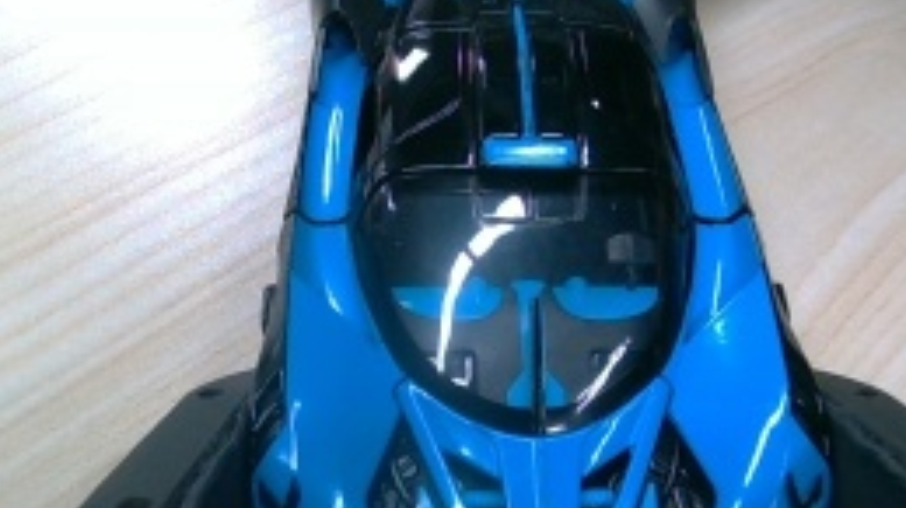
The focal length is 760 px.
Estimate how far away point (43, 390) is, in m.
0.117
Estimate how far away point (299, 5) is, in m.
0.164
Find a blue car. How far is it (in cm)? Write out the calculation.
Pixel: (540, 439)
Endpoints: (264, 355), (799, 355)
Size in the image = 799 − 264 = 535 px
True size ≈ 5.8 cm
Distance = focal length × true size ÷ size in the image = 760 × 5.8 ÷ 535 = 8.2 cm
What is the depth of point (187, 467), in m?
0.070
